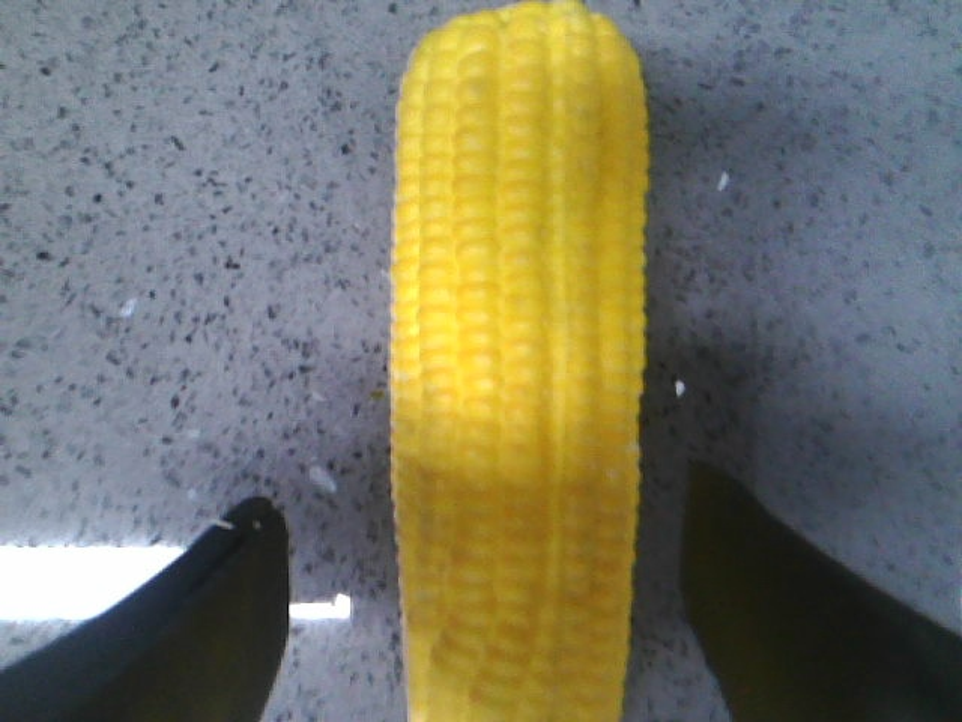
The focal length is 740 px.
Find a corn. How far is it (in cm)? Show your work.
Location: (519, 322)
Edge pixels: (392, 358), (643, 364)
Apparent size = sqrt((643 - 392)**2 + (364 - 358)**2) = 251 px
True size ~ 4.7 cm
Depth = focal length * true size / apparent size = 740 * 4.7 / 251 = 13.9 cm
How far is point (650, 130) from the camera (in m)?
0.182
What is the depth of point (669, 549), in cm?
17.6
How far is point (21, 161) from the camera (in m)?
0.167
